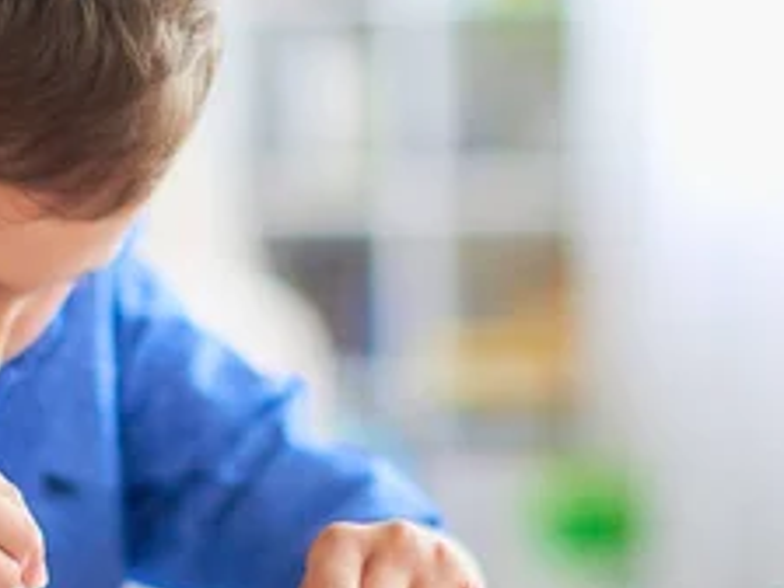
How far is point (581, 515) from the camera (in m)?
2.918
